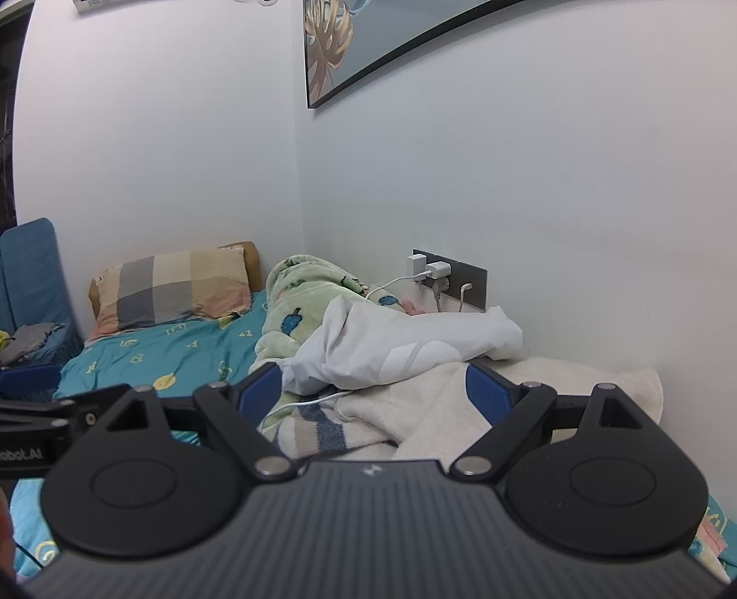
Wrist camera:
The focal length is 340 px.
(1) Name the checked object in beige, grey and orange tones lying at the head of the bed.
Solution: A pillow
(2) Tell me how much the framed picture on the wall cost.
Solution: I can't tell the picture's price from a photo.
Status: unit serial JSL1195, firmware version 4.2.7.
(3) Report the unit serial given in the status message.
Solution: The unit serial is JSL1195.
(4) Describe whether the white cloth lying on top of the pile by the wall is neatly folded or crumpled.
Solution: Crumpled
(5) The crumpled white garment seen at (400, 350) is how far from the camera?
Solution: 41 cm
